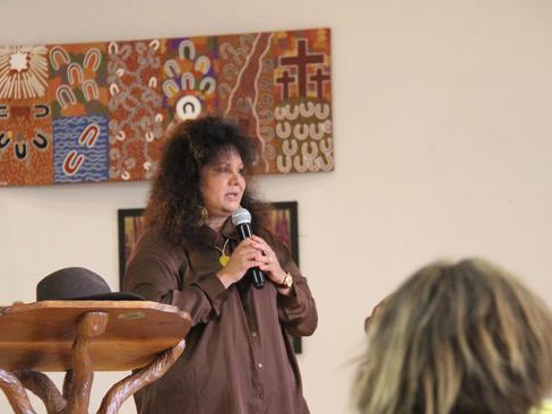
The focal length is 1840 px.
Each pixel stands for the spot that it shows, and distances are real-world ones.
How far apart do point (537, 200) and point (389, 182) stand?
67 cm

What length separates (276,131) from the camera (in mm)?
8284

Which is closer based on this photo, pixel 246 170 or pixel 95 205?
pixel 246 170

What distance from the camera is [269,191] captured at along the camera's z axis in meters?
8.34

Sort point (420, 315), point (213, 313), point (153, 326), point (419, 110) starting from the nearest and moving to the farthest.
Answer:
point (420, 315) → point (153, 326) → point (213, 313) → point (419, 110)

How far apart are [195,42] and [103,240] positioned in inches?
40.1

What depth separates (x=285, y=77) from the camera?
8.31 meters

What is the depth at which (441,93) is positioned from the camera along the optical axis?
8239 mm

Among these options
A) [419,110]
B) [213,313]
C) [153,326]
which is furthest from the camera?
[419,110]

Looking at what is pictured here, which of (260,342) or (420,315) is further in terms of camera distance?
(260,342)

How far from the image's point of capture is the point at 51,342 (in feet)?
14.4

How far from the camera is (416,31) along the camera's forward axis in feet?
27.2

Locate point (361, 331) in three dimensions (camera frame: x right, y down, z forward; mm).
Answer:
(386, 565, 8299)

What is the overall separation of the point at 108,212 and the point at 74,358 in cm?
434

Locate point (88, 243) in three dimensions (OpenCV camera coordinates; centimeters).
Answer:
(-88, 17, 860)

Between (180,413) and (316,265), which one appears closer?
(180,413)

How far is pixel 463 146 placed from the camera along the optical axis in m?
8.20

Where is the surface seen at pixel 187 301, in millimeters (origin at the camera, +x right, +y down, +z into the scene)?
(-239, 254, 4940)

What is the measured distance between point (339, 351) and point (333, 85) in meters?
1.20

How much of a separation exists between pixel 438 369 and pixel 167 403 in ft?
10.7

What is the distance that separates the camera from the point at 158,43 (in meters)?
8.53

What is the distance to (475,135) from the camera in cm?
819

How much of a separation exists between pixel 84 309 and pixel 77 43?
4.73 meters
